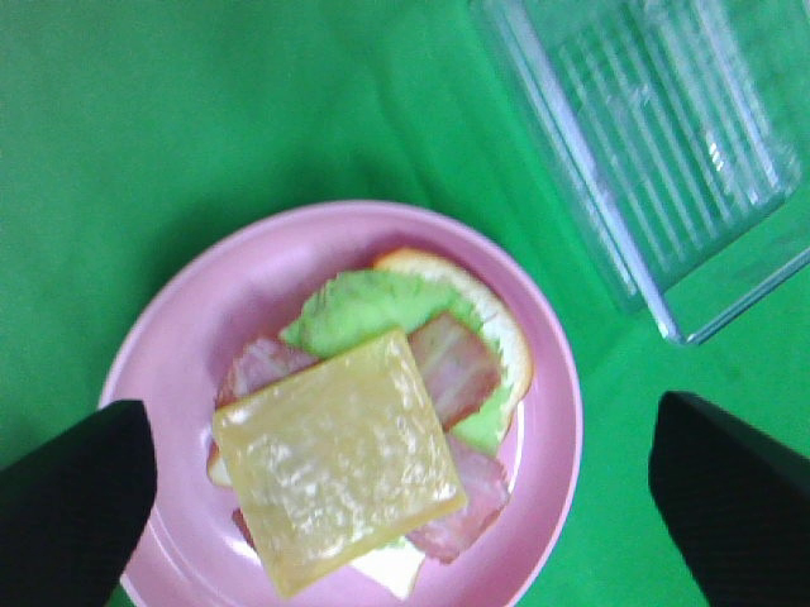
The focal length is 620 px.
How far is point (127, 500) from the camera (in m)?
0.109
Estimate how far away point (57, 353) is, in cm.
26.5
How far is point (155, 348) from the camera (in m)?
0.256
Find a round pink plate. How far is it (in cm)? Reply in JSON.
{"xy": [248, 285], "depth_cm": 27.2}
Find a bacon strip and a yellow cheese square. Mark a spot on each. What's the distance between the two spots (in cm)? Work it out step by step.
Bacon strip: at (451, 534), depth ≈ 27.5 cm
Yellow cheese square: at (336, 454), depth ≈ 26.2 cm
Difference across the image ≈ 6.2 cm
Depth difference = 27.5 - 26.2 = 1.3 cm
Straight-line distance = √(difference across the image² + depth difference²) = √(6.2² + 1.3²) = 6.3 cm
